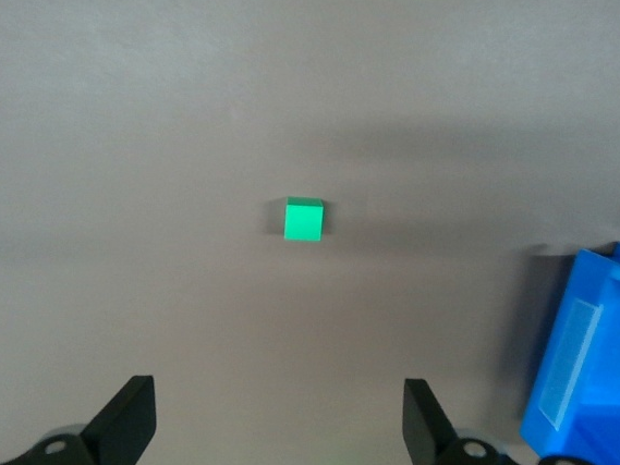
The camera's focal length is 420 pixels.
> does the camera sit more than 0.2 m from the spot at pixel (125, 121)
yes
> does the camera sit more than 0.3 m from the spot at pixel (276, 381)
yes
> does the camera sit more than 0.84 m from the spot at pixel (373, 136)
no
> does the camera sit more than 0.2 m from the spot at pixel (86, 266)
yes
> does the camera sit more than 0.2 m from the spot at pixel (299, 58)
yes
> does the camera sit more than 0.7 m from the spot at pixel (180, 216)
no
